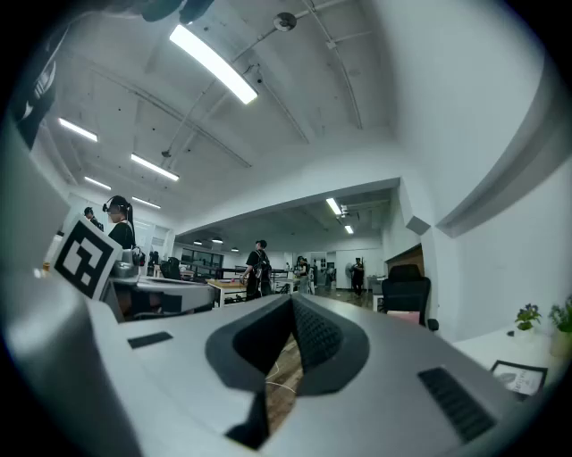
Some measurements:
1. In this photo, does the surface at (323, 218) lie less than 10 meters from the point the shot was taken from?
yes
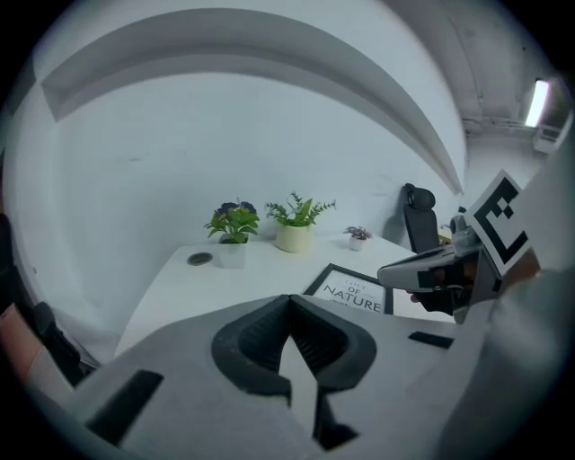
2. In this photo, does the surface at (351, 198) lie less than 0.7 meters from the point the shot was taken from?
yes
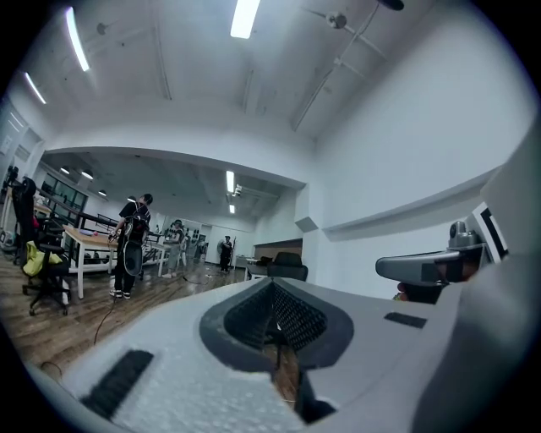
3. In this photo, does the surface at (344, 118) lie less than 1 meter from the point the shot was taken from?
no
